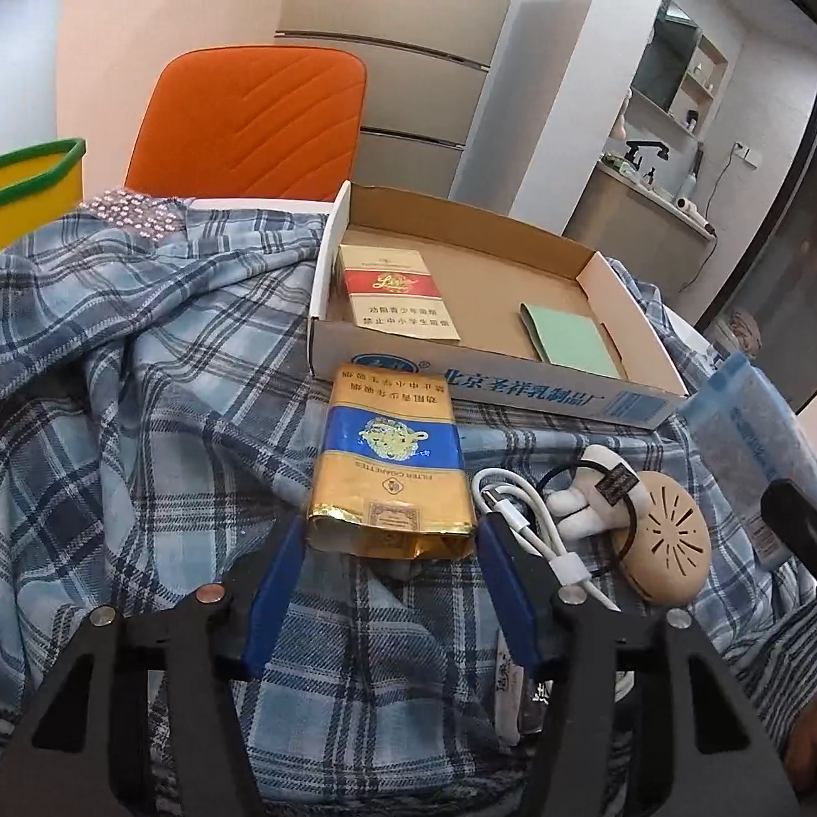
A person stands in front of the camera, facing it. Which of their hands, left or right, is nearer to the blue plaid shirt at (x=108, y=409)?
Right.
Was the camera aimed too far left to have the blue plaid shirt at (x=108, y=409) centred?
No.
